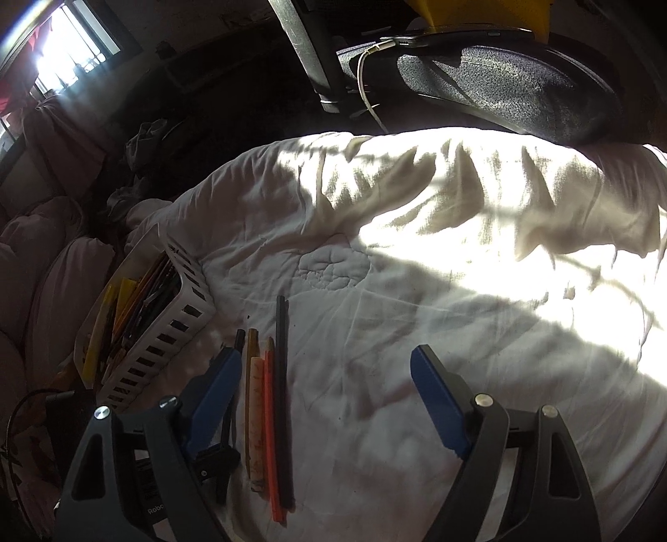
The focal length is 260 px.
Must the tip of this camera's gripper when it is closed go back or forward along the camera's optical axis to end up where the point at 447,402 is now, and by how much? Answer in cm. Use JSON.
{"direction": "back", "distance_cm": 5.1}

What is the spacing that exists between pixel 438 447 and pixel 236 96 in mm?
1530

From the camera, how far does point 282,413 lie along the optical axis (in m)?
0.173

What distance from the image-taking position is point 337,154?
0.577 feet

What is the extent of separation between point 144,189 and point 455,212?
2.258ft

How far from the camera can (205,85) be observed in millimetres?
601

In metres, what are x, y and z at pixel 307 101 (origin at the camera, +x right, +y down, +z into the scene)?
(-0.120, -1.078, 1.275)

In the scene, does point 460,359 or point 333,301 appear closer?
point 460,359

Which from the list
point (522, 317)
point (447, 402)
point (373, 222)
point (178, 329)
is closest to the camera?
point (447, 402)

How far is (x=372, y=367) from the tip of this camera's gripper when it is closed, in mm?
37

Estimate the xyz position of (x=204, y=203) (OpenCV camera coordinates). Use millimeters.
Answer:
(-150, -94, 279)

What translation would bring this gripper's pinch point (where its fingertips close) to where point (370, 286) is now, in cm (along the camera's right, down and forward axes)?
(2.9, -3.3, 4.6)

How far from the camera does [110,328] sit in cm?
24.5

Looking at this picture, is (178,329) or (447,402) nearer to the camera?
(447,402)

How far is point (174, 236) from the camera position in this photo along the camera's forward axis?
1.023 feet

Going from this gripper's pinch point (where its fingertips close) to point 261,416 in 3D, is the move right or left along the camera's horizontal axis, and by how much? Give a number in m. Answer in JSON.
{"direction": "left", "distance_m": 0.054}

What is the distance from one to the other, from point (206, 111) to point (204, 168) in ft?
2.204

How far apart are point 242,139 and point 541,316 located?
1415mm

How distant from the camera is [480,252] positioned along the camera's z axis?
14.0 centimetres

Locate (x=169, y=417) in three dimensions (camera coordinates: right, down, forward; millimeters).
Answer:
(-51, 44, 63)

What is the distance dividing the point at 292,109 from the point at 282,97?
0.381 ft

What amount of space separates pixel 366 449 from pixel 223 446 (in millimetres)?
129

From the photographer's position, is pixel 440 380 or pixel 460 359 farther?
pixel 460 359

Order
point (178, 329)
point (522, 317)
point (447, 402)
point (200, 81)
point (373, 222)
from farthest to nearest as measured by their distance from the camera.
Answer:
1. point (200, 81)
2. point (178, 329)
3. point (373, 222)
4. point (522, 317)
5. point (447, 402)

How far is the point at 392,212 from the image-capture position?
171 mm

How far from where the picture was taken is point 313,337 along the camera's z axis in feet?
0.602

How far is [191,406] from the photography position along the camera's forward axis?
0.070 m
